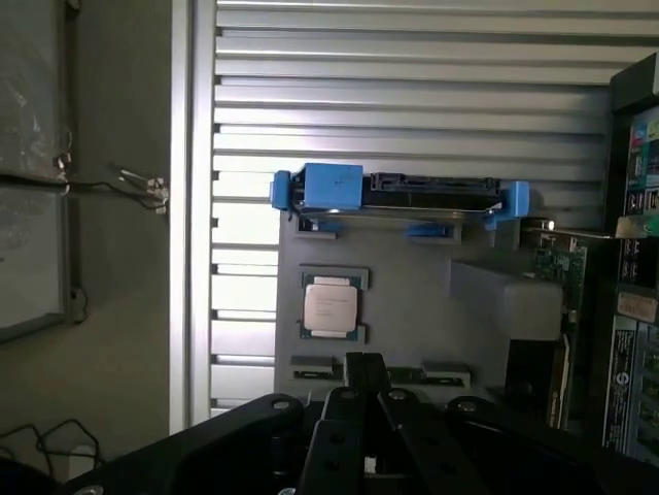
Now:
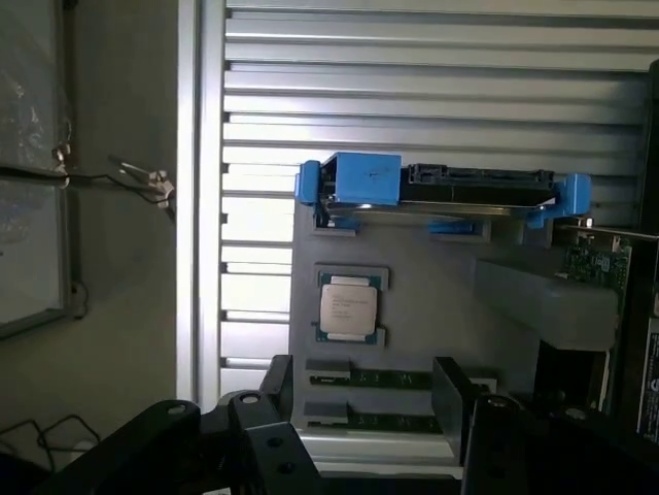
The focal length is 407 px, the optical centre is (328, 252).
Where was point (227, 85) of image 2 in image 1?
[217, 98]
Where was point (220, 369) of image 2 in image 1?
[211, 366]
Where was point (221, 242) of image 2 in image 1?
[212, 245]
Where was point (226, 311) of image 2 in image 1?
[216, 311]
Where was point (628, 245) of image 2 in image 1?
[584, 246]
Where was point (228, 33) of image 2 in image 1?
[218, 50]
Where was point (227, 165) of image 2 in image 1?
[217, 173]
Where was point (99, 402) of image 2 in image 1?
[97, 406]
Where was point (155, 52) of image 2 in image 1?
[154, 62]
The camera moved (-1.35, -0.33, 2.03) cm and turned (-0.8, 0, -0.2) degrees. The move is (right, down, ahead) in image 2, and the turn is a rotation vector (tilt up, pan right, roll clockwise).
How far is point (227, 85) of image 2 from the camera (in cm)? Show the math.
Match in image 1: (217, 98)
Lens distortion: small
Corrected for the turn = (217, 98) rotated by (0.8, 0, 0.2) degrees = (217, 91)
Parallax in x = 217 - 227 = -10 px
Pixels from centre = 217 - 328 = -111 px
Depth = (focal length * move right - pixels from centre * move ahead) / parallax = (407 * (-1.35) - (-111) * 2.03) / (-10) = (-549.45 - (-225.33)) / (-10) = -324.12 / (-10) = 32.4 cm
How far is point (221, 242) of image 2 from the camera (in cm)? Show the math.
Match in image 1: (212, 245)
Lens distortion: small
Corrected for the turn = (212, 245) rotated by (0.8, 0, 0.2) degrees = (212, 239)
Parallax in x = 212 - 221 = -9 px, too small to triangulate
Estimated depth: about 33.0 cm
